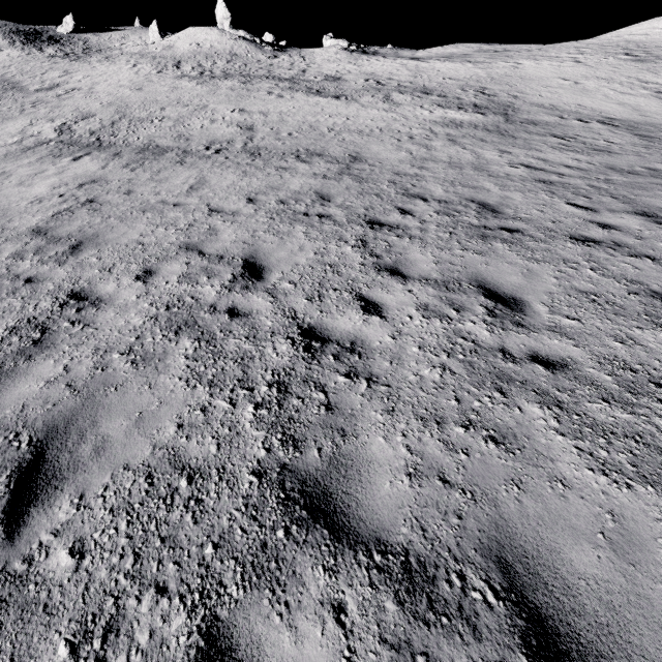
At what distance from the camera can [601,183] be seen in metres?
9.19

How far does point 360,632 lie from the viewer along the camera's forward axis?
201 centimetres

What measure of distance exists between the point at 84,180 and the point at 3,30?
66.4 meters

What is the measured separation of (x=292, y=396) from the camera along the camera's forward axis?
356 cm

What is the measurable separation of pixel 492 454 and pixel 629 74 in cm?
3560

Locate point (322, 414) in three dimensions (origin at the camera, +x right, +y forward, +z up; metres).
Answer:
(-0.09, 3.36, -0.85)

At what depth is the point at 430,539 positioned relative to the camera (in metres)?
2.41

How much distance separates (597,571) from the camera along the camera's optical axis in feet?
7.28

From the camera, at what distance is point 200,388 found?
3691 millimetres

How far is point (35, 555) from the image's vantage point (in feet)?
7.82

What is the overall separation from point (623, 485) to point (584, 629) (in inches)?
48.1

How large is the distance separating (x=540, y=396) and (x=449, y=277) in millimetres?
2572

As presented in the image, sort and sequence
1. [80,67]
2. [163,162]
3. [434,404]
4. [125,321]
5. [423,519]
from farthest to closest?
[80,67], [163,162], [125,321], [434,404], [423,519]

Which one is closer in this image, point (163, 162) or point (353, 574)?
point (353, 574)

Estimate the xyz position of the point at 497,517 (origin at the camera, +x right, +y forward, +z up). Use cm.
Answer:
(126, 251, -142)

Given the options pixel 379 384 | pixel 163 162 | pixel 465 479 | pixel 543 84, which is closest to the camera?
pixel 465 479

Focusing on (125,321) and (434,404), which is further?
(125,321)

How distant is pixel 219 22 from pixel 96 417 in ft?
189

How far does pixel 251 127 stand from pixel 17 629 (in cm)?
1880

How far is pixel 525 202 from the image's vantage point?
8.18 metres

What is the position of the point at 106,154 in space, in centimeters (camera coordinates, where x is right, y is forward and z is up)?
(-941, 1385, 738)

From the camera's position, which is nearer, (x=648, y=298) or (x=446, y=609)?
(x=446, y=609)

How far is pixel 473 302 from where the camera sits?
4.91 meters
